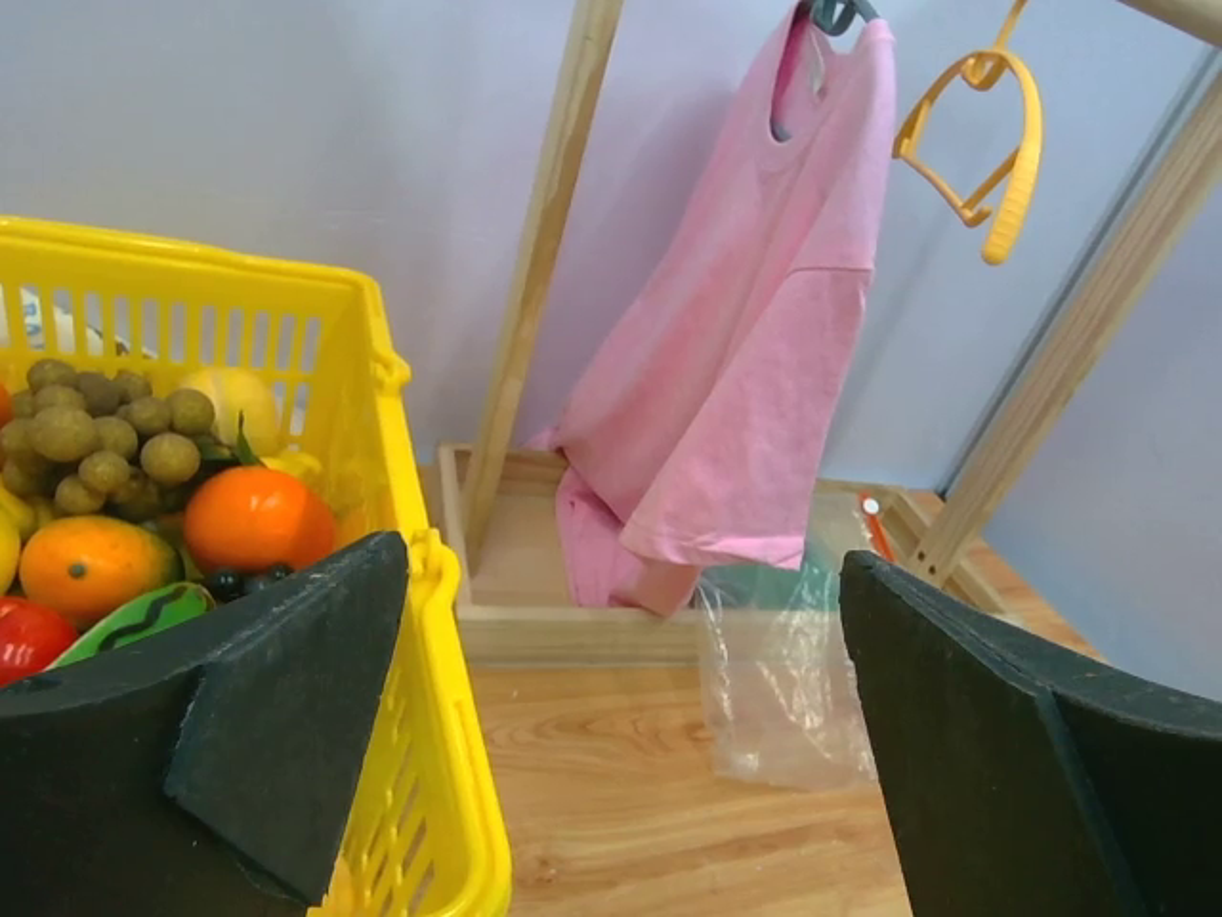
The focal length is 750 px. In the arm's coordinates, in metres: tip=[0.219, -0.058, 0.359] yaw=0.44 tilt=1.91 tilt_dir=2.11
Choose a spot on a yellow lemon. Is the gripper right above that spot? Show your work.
Yellow lemon: pixel (239, 392)
Where the gripper would land: (511, 868)
Gap right in the image ≈ -0.211 m
Gap up in the image ≈ 0.306 m
Image right, in the arm's axes = (cos(yaw), sin(yaw)) = (cos(0.44), sin(0.44)) = (0.905, 0.426)
Image up, in the arm's axes = (-sin(yaw), cos(yaw)) = (-0.426, 0.905)
Move = gap right × image right + gap up × image up = -0.211 × (0.905, 0.426) + 0.306 × (-0.426, 0.905) = (-0.321, 0.187) m
Target = tip + move = (0.219, -0.058) + (-0.321, 0.187) = (-0.102, 0.129) m
Distance to move = √((-0.321)² + 0.187²) = 0.371 m
Lined up (within 0.02 m)? 0.371 ≥ 0.02, so no
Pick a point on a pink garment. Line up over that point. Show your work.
Pink garment: pixel (690, 434)
Where the gripper would land: (511, 868)
Gap right in the image ≈ 0.061 m
Gap up in the image ≈ 0.256 m
Image right, in the arm's axes = (cos(yaw), sin(yaw)) = (cos(0.44), sin(0.44)) = (0.905, 0.426)
Image up, in the arm's axes = (-sin(yaw), cos(yaw)) = (-0.426, 0.905)
Move = gap right × image right + gap up × image up = 0.061 × (0.905, 0.426) + 0.256 × (-0.426, 0.905) = (-0.054, 0.258) m
Target = tip + move = (0.219, -0.058) + (-0.054, 0.258) = (0.165, 0.200) m
Distance to move = √((-0.054)² + 0.258²) = 0.264 m
Lined up before the move (within 0.02 m)? 0.264 ≥ 0.02, so no
